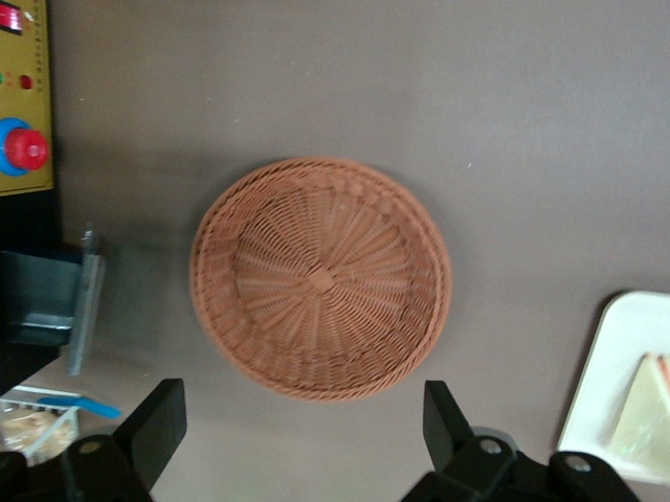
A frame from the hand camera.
the surface at (396, 142) camera range - 17.8 inches
depth at the tray @ (619, 377) - 20.1 inches
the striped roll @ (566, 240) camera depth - Striped roll not found
basket position in the image - (319, 279)
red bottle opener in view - No
